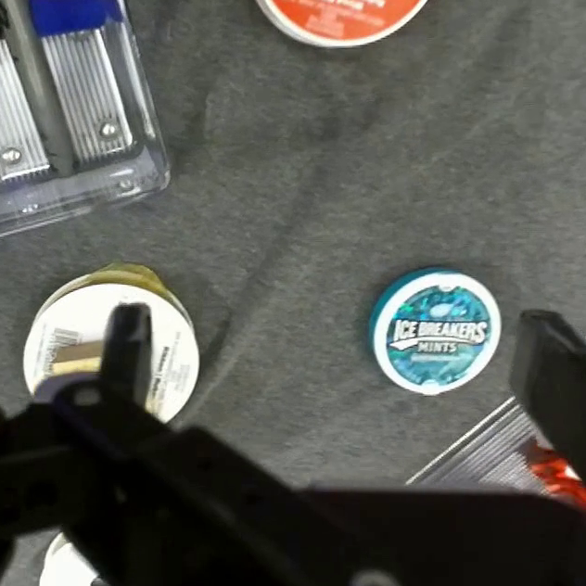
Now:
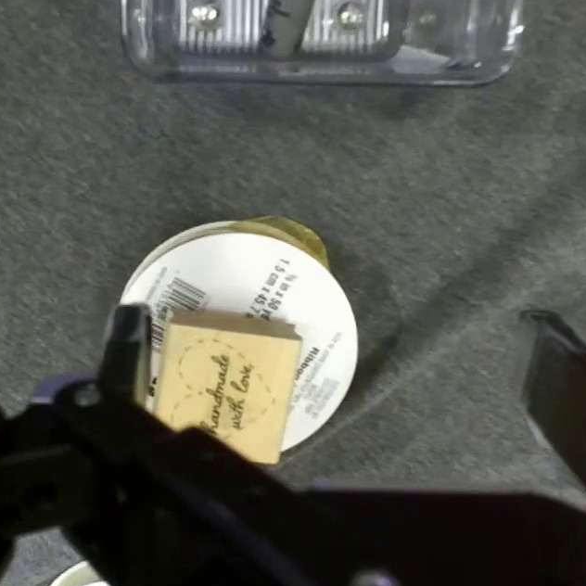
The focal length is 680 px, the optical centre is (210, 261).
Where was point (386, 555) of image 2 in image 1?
on the gripper
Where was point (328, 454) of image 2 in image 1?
[211, 411]
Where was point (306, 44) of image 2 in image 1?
[85, 159]
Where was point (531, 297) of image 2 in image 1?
[314, 266]
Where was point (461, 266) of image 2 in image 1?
[258, 259]
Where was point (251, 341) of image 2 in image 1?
hidden
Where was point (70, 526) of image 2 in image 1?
on the gripper
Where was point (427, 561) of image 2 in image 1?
on the gripper
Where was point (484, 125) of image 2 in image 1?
[240, 161]
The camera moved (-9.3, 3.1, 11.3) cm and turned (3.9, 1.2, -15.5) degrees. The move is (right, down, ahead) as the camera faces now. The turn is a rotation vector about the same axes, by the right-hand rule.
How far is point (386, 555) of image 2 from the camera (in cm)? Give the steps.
Same point in image 1: it moves with the camera, so can't triangulate
Depth by eye ≈ 7.4 cm
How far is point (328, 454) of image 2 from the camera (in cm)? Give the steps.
Same point in image 1: (211, 411)
Lens distortion: small
With the camera's turn undone = (211, 411) rotated by (-3.9, -1.2, 15.5) degrees = (150, 453)
Parallax in x = 150 - 328 = -178 px
Pixels from centre = 150 - 210 = -60 px
Depth = (focal length * move right - pixels from centre * move ahead) / parallax = (680 * (-9.3) - (-60) * 11.3) / (-178) = (-6324 - (-678)) / (-178) = -5646 / (-178) = 31.7 cm
